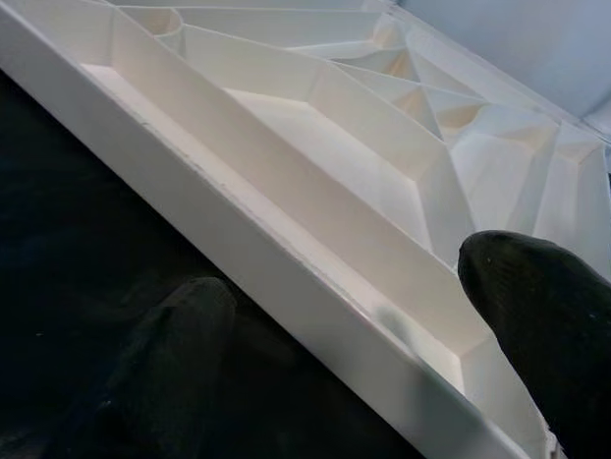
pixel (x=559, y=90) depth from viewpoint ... 18.6 inches
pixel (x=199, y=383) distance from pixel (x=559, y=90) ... 21.6 inches
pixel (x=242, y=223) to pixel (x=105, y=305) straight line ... 2.1 inches
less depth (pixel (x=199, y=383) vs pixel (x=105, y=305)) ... pixel (x=199, y=383)
